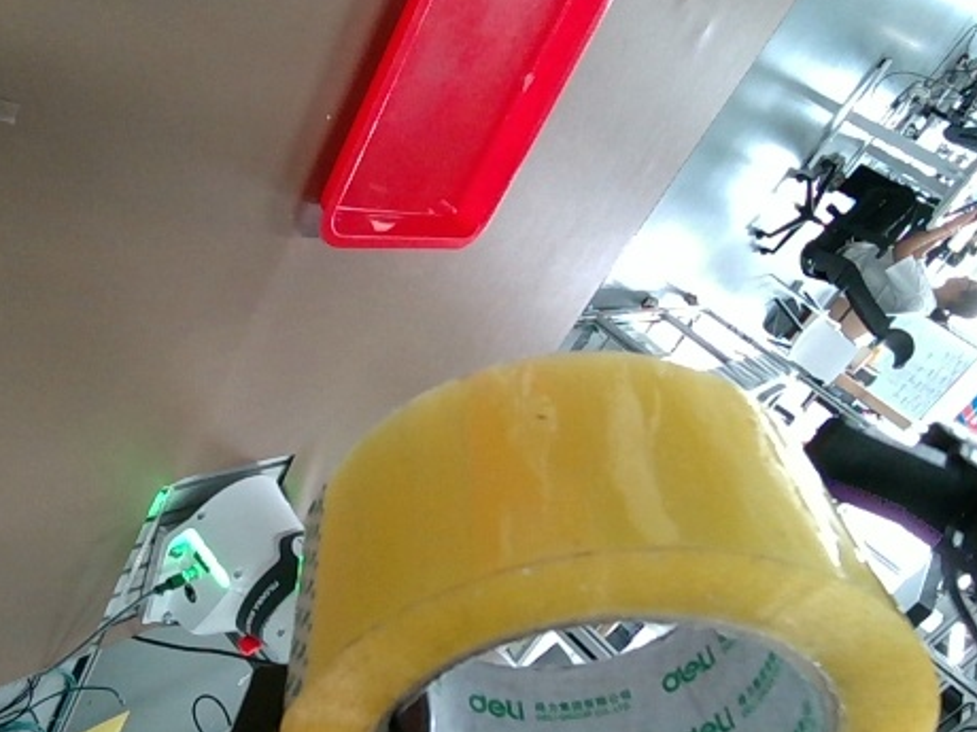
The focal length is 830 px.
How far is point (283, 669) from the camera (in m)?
0.160
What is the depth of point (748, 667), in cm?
17.0
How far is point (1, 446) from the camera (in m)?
0.652
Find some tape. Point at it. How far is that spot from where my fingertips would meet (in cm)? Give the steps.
Where the fingertips would meet: pixel (341, 712), depth ~ 16.4 cm
Tape: pixel (572, 489), depth ~ 11.7 cm
Ahead = object depth - fingertip depth = 11.7 - 16.4 = -4.7 cm
Right of the fingertips ~ 3.6 cm
Down from the fingertips ~ -5.0 cm
Straight-line distance = sqrt(ahead**2 + right**2 + down**2) = sqrt((-4.7)**2 + 3.6**2 + (-5.0)**2) = 7.7 cm
